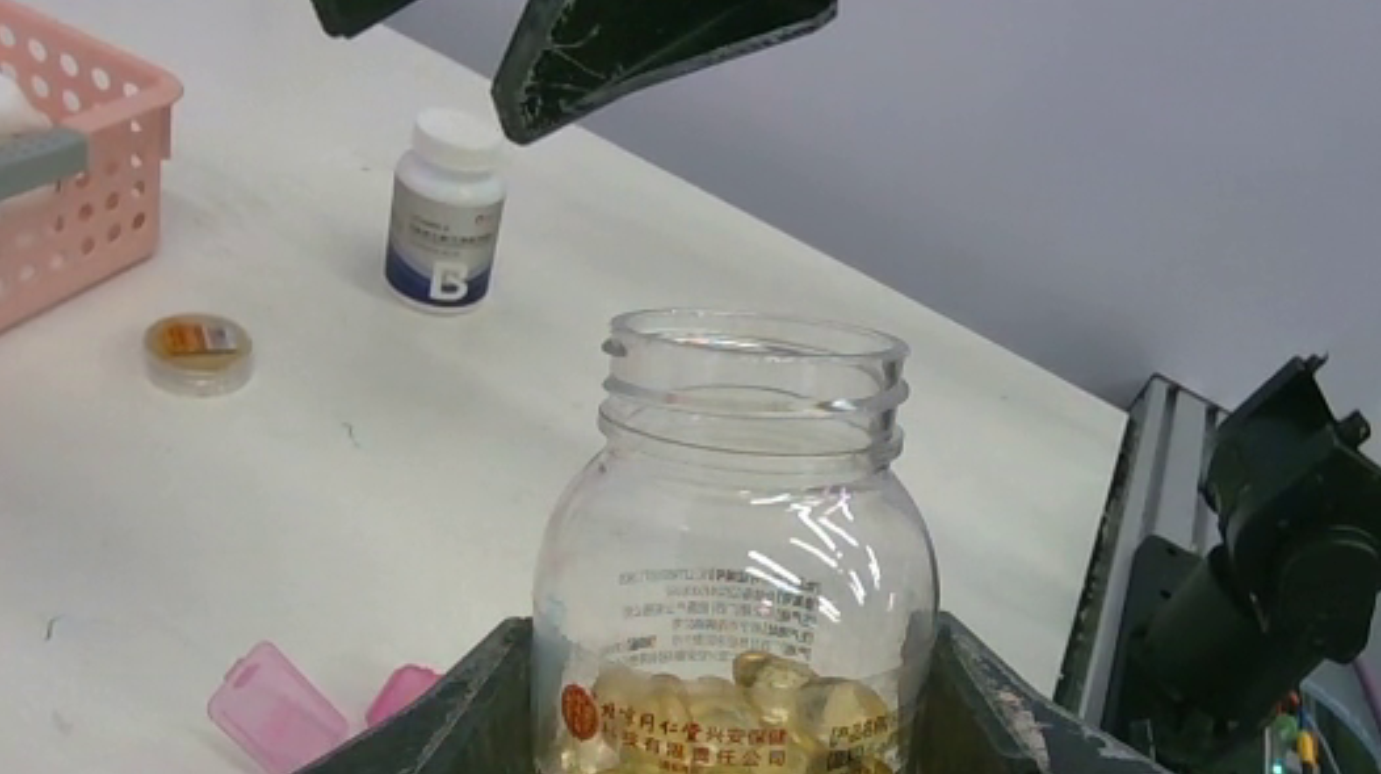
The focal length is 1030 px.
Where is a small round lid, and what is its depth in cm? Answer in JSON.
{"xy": [458, 140], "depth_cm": 45.6}
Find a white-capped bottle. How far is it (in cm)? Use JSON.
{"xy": [447, 192], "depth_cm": 46.0}
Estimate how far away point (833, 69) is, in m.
0.696
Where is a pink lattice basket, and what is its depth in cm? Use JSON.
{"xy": [56, 242], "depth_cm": 40.1}
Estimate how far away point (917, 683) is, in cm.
12.2
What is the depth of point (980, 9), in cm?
64.3
